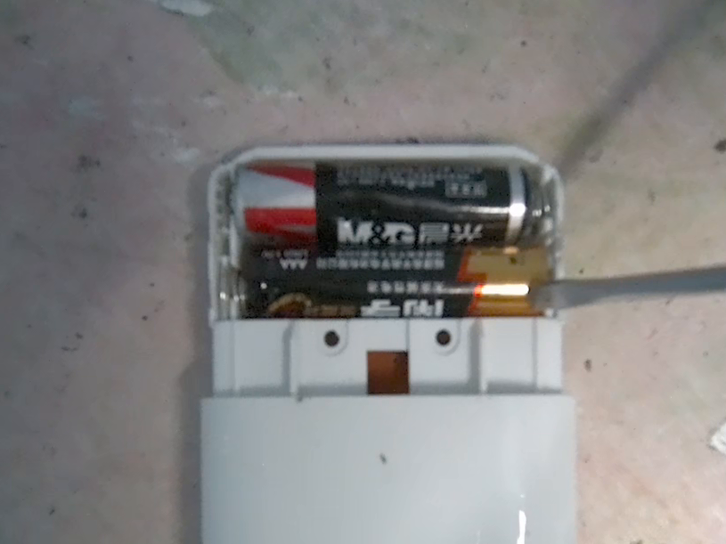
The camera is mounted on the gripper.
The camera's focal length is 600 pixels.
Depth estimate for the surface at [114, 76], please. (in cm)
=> 10.6 centimeters
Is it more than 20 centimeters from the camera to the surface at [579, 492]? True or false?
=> false
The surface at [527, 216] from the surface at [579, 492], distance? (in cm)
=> 4.2 centimeters
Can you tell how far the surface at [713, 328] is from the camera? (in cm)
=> 9.7 centimeters
